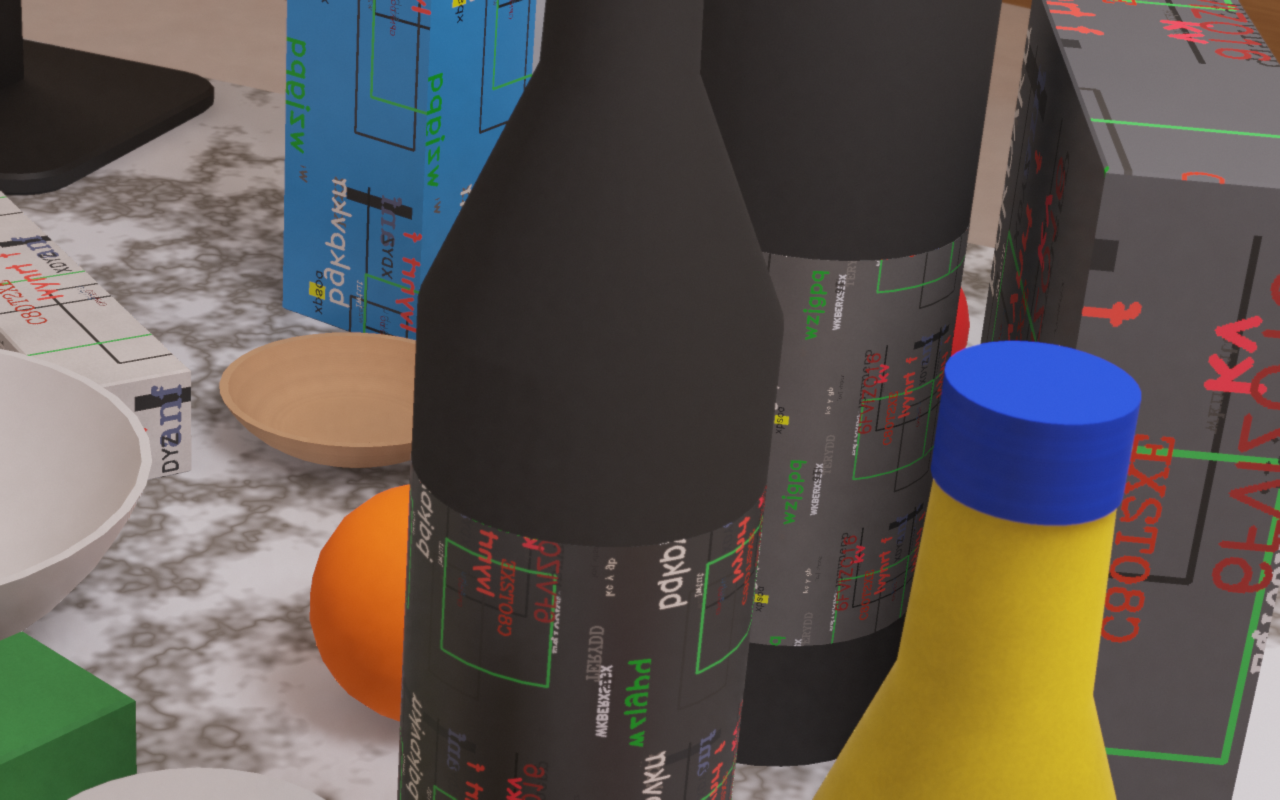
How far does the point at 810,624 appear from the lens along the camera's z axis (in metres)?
0.66

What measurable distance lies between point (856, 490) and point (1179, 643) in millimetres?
97

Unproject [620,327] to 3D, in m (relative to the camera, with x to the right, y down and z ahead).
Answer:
(-0.004, -0.014, 0.460)

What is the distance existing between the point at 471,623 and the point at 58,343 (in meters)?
0.36

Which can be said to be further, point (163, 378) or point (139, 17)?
point (139, 17)

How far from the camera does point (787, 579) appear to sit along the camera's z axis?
65.2 centimetres

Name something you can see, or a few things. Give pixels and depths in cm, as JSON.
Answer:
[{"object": "bowl", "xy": [328, 397], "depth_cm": 86.3}]

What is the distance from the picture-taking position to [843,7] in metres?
0.58

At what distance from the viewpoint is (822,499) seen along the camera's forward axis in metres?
0.64

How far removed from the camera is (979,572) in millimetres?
366

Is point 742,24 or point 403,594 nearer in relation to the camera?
point 742,24

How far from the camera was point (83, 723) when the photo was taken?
0.59 meters

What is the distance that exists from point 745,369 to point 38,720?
222 mm

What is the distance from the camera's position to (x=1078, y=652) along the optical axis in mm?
373

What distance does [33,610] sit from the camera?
0.66 m

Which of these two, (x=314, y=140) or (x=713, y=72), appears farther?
(x=314, y=140)

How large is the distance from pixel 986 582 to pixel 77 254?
26.70 inches

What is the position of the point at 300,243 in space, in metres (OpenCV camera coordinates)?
(-0.131, -0.061, 0.925)
